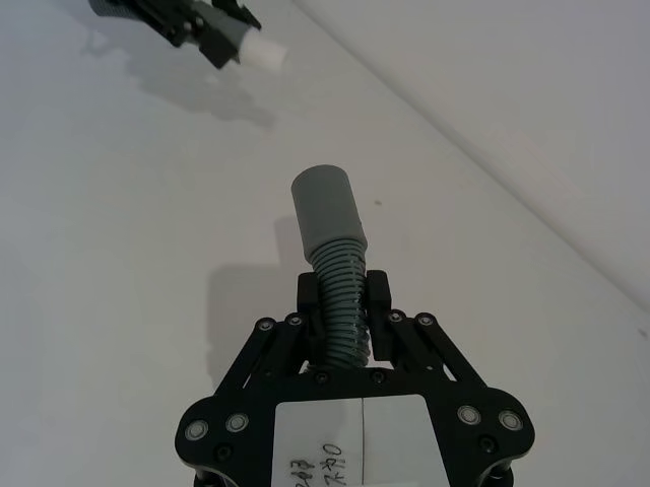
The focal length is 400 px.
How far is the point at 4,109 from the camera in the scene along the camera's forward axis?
10.74 inches

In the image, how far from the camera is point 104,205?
0.828 ft

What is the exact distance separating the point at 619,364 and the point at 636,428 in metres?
0.046

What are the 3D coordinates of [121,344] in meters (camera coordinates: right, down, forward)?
(-0.110, 0.054, 0.211)

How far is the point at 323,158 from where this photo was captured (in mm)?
324

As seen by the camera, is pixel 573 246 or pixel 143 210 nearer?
pixel 143 210

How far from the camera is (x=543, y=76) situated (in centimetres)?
35.6

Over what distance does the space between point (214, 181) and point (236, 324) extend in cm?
10.6

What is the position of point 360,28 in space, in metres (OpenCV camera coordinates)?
(0.037, -0.244, 0.449)

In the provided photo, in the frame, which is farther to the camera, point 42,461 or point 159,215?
point 159,215

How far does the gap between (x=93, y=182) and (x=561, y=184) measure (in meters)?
0.404

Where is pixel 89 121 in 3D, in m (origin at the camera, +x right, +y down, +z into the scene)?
(-0.171, -0.088, 0.285)

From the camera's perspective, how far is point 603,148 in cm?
35.2

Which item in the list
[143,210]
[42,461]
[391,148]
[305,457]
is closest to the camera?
[305,457]

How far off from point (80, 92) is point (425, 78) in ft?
1.070

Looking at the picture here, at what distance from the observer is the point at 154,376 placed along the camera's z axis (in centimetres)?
20.7

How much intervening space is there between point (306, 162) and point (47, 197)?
0.176 m

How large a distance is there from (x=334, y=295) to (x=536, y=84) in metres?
0.322

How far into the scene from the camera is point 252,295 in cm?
24.9

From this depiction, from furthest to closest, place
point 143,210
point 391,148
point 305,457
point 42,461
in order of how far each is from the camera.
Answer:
1. point 391,148
2. point 143,210
3. point 42,461
4. point 305,457

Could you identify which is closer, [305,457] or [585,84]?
[305,457]

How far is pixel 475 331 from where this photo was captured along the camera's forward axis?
0.277 m

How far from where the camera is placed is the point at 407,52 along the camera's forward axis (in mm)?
429
